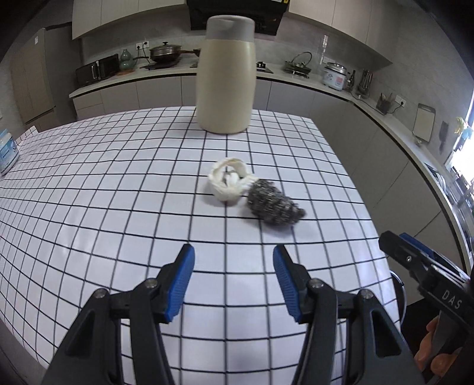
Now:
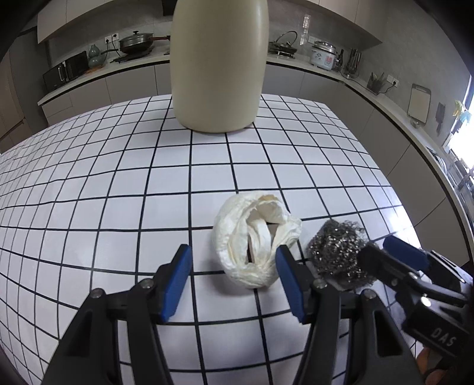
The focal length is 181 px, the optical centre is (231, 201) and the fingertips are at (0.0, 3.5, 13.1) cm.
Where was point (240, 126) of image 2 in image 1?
[236, 130]
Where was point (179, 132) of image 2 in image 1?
[198, 132]
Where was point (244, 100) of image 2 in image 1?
[239, 112]
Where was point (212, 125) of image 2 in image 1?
[219, 128]
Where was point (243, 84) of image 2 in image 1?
[237, 103]
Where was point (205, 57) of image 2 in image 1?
[216, 85]
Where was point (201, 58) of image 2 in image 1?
[213, 86]
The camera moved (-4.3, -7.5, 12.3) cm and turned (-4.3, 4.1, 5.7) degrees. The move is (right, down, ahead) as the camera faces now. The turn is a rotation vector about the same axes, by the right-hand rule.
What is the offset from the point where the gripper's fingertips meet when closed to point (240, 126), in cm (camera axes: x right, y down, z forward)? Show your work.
Match in image 1: (236, 130)
Lens distortion: small
Corrected for the turn = (236, 130) rotated by (4.3, -4.1, -5.7) degrees = (215, 114)
Disparity in x = 215 − 240 = -25 px
Pixels from centre = 215 − 231 = -16 px
Depth = (focal length × move right − pixels from centre × move ahead) ÷ disparity = (181 × (-4.3) − (-16) × 12.3) ÷ (-25) = (-778.3 − (-196.8)) ÷ (-25) = -581.5 ÷ (-25) = 23.3 cm
Right of the camera ≈ 1.2 cm
Down from the camera ≈ -10.3 cm
Offset = (right, down, depth) − fingertips = (1.2, -10.3, 23.3) − (0.0, 3.5, 13.1) = (1.2, -13.8, 10.2) cm
If I closed now, would that point be between the fingertips? no
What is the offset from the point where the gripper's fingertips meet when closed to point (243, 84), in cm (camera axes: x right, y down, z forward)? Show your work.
Match in image 1: (237, 103)
Lens distortion: too large to triangulate
Depth ≈ 18.1 cm
Right of the camera ≈ 1.4 cm
Down from the camera ≈ -13.8 cm
Offset = (right, down, depth) − fingertips = (1.4, -13.8, 18.1) − (0.0, 3.5, 13.1) = (1.4, -17.3, 5.0) cm
If I closed now, would that point be between the fingertips? no
